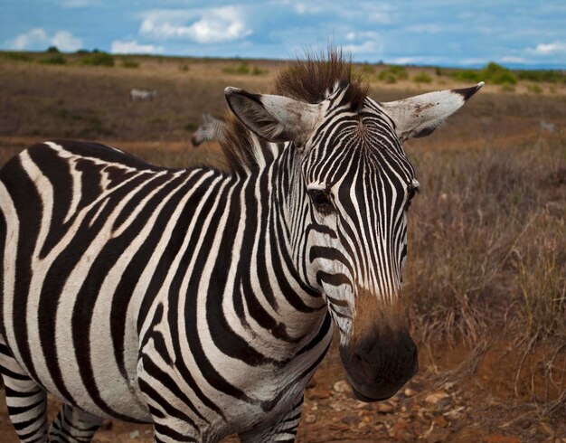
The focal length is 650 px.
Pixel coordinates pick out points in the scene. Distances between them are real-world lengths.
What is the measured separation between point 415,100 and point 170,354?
1468 mm

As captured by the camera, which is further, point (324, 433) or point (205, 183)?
point (324, 433)

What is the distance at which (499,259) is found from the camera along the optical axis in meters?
6.04

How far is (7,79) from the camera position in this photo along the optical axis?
30641mm

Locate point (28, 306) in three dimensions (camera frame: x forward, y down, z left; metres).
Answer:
(3.25, 0.42, 1.27)

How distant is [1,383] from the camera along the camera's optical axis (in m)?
5.51

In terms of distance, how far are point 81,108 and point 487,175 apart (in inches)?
721

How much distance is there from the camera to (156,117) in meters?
23.5

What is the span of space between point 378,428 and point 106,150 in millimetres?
2872

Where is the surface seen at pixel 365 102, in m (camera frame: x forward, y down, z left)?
(2.58, -0.47, -0.33)

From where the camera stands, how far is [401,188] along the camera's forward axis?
2.32 metres

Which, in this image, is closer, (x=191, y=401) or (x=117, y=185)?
(x=191, y=401)

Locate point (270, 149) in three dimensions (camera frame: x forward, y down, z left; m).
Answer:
(2.95, -0.32, 0.06)

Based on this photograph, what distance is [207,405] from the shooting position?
2.72m

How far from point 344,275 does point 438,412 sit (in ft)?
10.5

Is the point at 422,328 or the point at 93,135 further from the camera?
the point at 93,135

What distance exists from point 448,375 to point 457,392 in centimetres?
19

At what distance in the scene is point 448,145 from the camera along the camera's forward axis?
17.4m

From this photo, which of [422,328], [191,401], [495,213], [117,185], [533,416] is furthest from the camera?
[495,213]

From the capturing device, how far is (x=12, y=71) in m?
35.6

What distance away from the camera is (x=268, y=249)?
2.68 meters

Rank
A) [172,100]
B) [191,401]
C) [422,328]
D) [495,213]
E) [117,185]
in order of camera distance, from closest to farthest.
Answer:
[191,401], [117,185], [422,328], [495,213], [172,100]

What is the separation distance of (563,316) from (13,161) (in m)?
4.06
